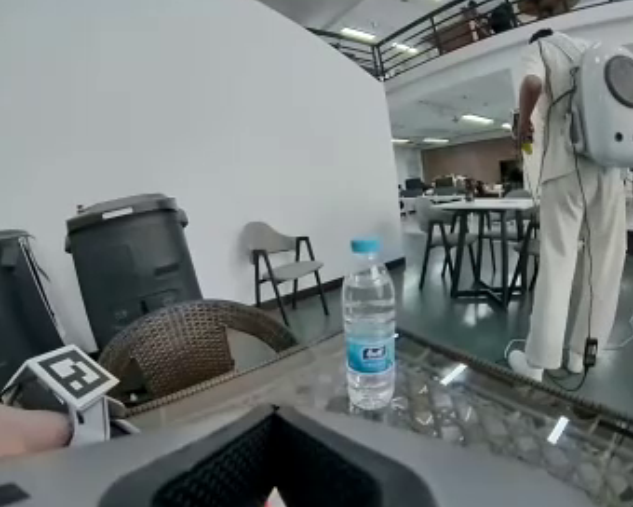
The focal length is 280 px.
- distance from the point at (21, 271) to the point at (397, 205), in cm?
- Roughly 308.1 centimeters in a straight line.
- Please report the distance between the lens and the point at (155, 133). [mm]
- Looks like 1561 millimeters.
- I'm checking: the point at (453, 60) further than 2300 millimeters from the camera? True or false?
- true
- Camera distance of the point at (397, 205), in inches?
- The depth is 117.0 inches.
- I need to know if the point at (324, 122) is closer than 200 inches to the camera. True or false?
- true
